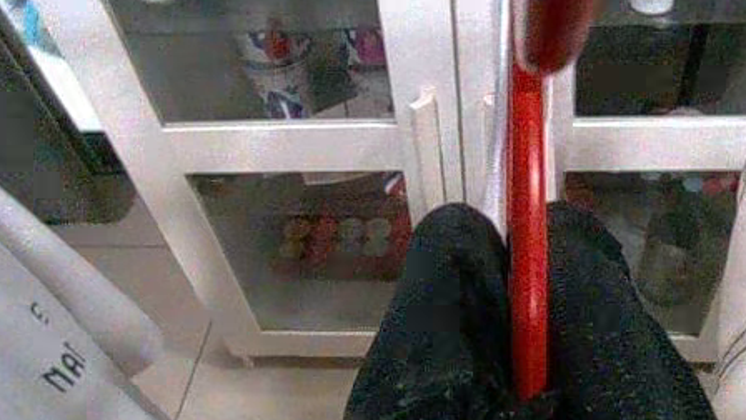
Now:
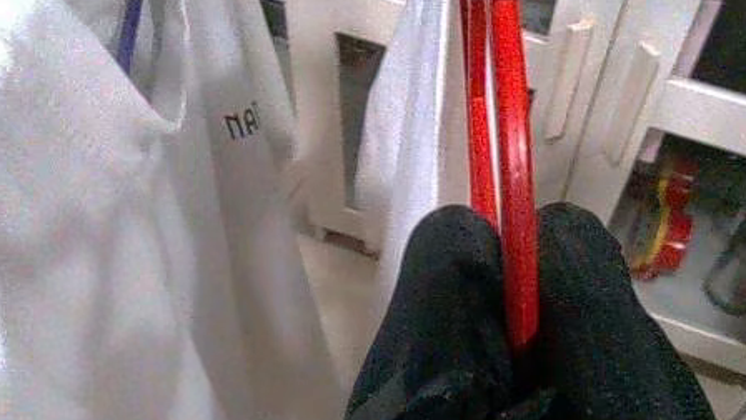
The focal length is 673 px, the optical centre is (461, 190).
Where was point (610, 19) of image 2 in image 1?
[449, 86]
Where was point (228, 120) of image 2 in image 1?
[49, 377]
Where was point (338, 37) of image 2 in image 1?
[189, 178]
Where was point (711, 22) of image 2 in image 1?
hidden
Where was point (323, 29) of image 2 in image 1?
[170, 174]
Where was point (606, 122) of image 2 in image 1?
[481, 184]
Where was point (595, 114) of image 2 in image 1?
[467, 180]
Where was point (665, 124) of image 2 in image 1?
hidden
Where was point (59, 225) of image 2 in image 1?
out of view
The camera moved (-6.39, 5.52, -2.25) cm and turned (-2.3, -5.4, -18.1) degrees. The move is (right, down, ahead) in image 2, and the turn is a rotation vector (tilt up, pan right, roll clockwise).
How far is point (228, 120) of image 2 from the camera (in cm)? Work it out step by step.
Match in image 1: (49, 377)
Lens distortion: small
Corrected for the turn = (49, 377) rotated by (2.3, 5.4, 18.1) degrees = (102, 221)
Parallax in x = 102 - 228 = -126 px
Pixels from centre = 102 - 461 = -359 px
Depth = (focal length * move right - pixels from centre * move ahead) / parallax = (673 * (-6.39) - (-359) * (-2.25)) / (-126) = (-4300.47 - 807.75) / (-126) = -5108.22 / (-126) = 40.5 cm
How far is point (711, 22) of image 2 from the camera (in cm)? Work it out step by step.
Match in image 1: hidden, so can't triangulate
Estimated depth: about 65.0 cm
